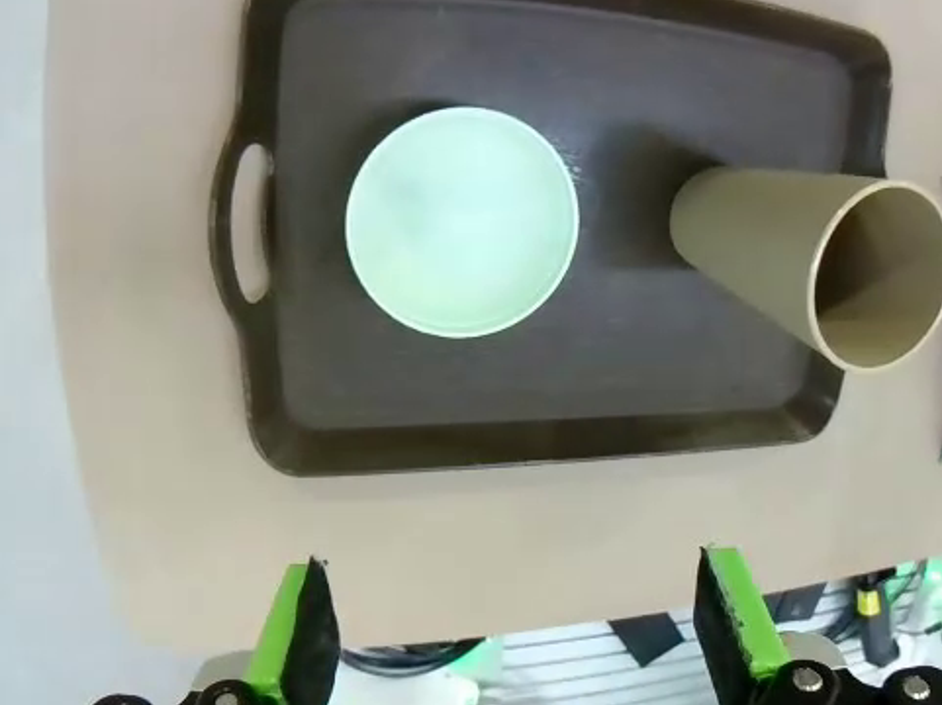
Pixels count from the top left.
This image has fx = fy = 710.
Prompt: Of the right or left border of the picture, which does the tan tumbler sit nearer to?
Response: right

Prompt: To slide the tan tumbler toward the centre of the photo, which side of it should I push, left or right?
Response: right

